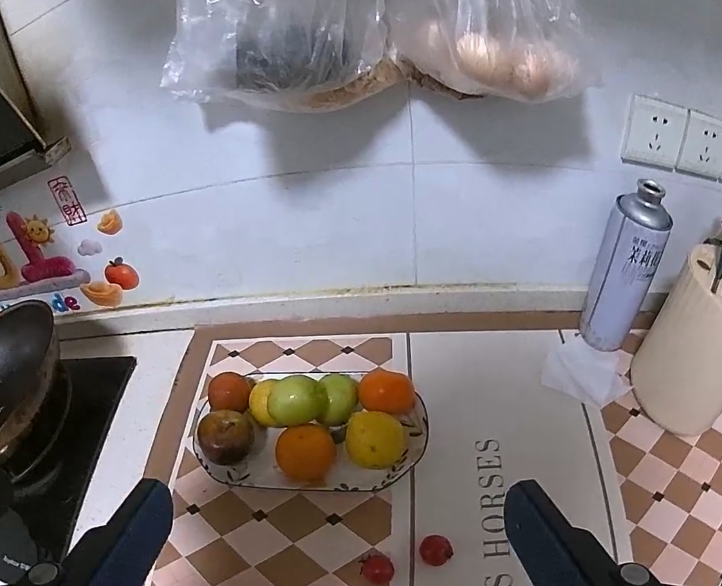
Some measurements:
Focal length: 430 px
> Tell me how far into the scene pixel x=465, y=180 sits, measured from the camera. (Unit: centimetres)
49.1 cm.
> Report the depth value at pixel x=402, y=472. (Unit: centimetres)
40.9 cm.
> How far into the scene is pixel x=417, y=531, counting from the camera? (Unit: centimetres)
38.4 cm.
